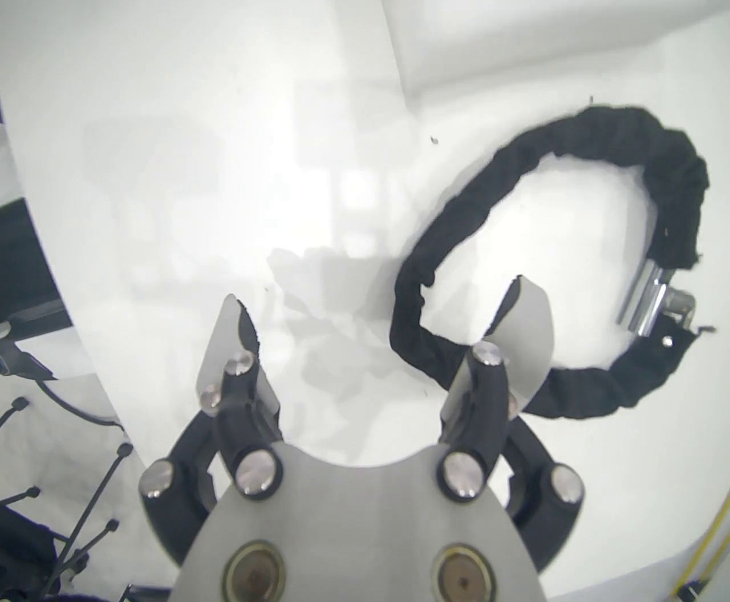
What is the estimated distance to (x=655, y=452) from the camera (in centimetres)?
23.7

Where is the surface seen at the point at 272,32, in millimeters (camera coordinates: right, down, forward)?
(-52, -146, 145)

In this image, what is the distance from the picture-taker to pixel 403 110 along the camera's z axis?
0.160 m

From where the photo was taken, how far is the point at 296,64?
0.150m

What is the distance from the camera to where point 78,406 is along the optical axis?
1.108 meters

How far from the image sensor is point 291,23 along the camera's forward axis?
0.144m

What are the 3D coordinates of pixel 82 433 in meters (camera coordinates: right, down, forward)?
(-1.323, 0.671, 1.165)

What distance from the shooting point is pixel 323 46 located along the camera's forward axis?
5.81 inches

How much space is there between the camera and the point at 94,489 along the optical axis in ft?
4.142

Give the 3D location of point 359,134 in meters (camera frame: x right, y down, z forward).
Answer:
(-0.003, -0.094, 0.162)

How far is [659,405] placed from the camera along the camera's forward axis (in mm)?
222

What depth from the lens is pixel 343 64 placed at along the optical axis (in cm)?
15.1
